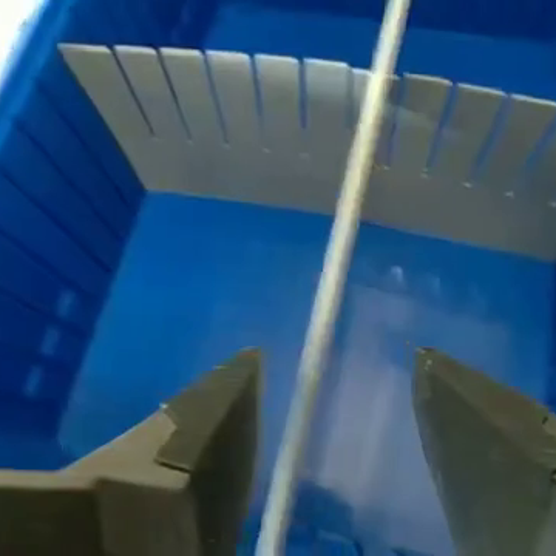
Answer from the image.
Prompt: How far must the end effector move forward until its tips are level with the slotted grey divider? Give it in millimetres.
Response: 240 millimetres in the pointing direction.

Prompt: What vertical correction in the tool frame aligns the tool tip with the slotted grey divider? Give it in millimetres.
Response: About 13 millimetres up.

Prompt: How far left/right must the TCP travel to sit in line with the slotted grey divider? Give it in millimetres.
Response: 134 millimetres right to line up with the slotted grey divider.

